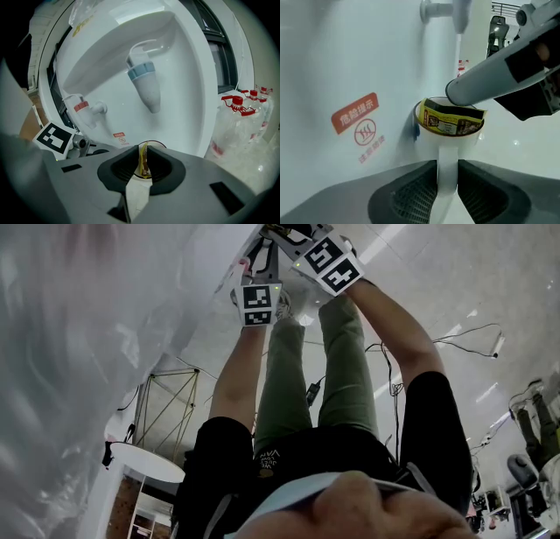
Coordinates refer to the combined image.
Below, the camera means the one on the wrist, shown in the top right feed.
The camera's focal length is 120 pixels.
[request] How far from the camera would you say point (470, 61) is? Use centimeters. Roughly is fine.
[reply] Around 112 cm.
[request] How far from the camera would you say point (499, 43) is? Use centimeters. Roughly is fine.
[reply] Around 214 cm.
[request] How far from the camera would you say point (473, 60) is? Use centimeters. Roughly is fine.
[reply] Around 110 cm.
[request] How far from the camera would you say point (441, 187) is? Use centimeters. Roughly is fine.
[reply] Around 10 cm.
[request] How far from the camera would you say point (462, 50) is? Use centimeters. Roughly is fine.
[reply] Around 110 cm.
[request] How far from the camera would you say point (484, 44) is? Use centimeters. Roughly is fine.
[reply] Around 98 cm.
